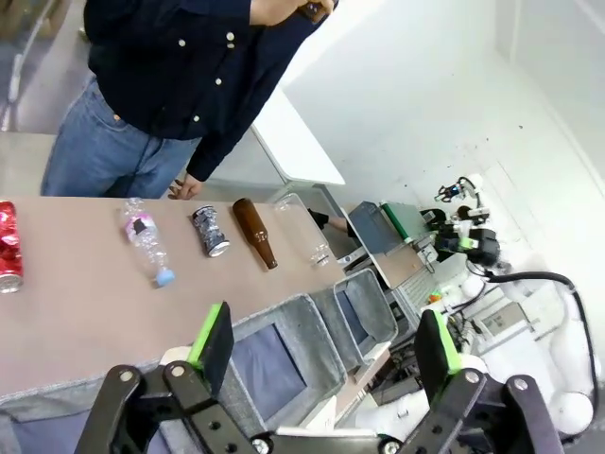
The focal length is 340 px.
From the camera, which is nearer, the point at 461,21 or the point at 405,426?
the point at 405,426

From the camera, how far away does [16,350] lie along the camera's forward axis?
12.57 inches

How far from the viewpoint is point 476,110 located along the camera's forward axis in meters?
2.926

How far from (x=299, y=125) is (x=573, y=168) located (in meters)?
2.593

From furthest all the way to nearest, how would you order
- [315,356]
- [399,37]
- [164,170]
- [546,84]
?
[546,84] → [399,37] → [164,170] → [315,356]

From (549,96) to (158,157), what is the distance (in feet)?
11.086

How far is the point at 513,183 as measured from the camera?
2.759 m

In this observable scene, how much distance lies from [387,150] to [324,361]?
3.055m

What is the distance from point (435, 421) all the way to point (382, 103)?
3193mm

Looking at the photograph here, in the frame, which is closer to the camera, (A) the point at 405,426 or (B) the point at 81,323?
(B) the point at 81,323

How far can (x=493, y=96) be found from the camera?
2.819m

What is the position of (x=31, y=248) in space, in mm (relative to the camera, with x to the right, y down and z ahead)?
(-419, 25, 414)

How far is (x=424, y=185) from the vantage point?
3.231 m

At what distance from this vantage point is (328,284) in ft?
3.369

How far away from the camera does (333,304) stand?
31.59 inches

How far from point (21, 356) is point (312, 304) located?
55.2 cm

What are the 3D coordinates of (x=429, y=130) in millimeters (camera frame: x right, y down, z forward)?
(1278, -1014, 3186)

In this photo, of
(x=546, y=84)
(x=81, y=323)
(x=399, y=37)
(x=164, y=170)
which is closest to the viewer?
(x=81, y=323)

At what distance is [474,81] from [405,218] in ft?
6.447

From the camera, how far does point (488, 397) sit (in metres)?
0.084

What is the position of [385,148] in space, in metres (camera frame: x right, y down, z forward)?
(0.864, -0.865, 3.440)

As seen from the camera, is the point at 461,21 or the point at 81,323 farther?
the point at 461,21

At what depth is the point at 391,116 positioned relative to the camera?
3.254 m
